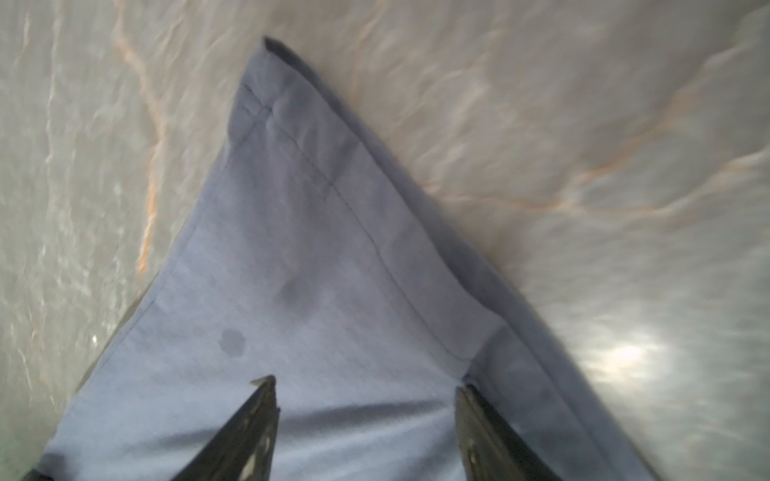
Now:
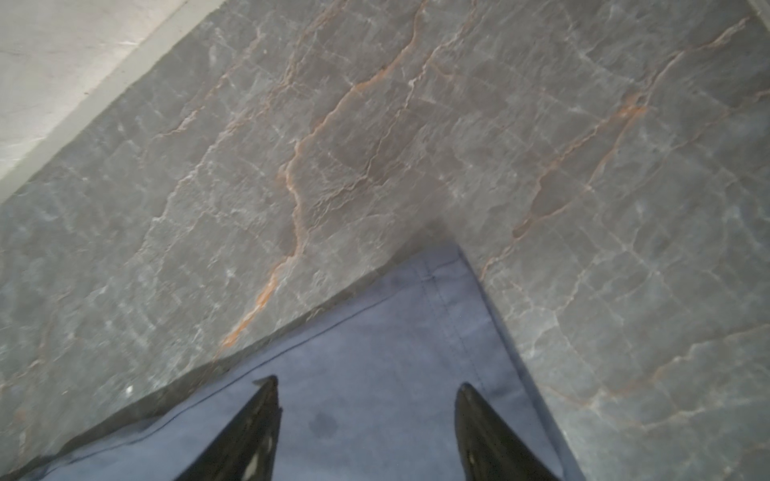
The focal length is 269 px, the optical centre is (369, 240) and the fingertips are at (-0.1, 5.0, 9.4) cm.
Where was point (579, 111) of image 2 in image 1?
out of view
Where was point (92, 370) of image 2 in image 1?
[66, 329]
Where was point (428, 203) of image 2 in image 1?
out of view
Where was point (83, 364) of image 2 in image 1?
[59, 325]
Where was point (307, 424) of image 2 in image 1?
[217, 345]
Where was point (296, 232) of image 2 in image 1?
[151, 111]
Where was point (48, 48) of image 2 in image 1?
out of view
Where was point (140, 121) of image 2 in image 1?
out of view
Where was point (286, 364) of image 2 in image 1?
[180, 284]
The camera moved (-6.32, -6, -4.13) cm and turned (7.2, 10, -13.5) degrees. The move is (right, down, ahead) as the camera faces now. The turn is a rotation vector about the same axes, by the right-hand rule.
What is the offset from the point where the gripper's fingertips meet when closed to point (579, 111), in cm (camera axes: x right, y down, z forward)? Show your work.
In image 1: out of view, so can't triangulate
Depth: about 12.3 cm
Right of the camera: about 9.6 cm
Down from the camera: about -5.6 cm
Offset = (right, down, depth) - fingertips = (9.6, -5.6, 12.3) - (-0.1, 5.0, 9.4) = (9.7, -10.6, 2.9) cm
Between the fingers? no
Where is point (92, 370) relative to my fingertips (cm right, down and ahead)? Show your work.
In image 1: (66, 329)
Lens distortion: small
With the camera's turn undone = (66, 329) rotated by (-7.2, -10, 13.5) degrees = (-109, 293)
Disparity in x = -109 - 92 = -201 px
Pixels from centre = -109 - 369 = -478 px
Depth = (focal length * move right - pixels from centre * move ahead) / disparity = (269 * (-6.32) - (-478) * (-4.13)) / (-201) = (-1700.08 - 1974.14) / (-201) = -3674.22 / (-201) = 18.3 cm
Right of the camera: about -18.9 cm
Down from the camera: about 8.3 cm
Offset = (right, down, depth) - fingertips = (-18.9, 8.3, 18.3) - (-0.1, 5.0, 9.4) = (-18.8, 3.3, 8.9) cm
Between the fingers? no
